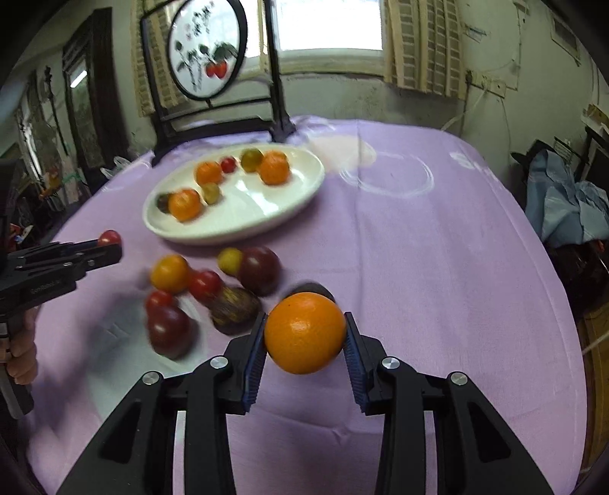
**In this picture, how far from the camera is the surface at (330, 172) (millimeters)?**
about 335mm

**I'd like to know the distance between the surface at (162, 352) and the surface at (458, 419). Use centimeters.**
about 18.5cm

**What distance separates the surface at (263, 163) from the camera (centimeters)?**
about 30.5cm

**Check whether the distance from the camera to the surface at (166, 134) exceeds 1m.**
no

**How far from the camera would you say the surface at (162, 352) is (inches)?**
about 5.7in

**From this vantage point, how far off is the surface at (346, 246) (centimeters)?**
about 23.3cm

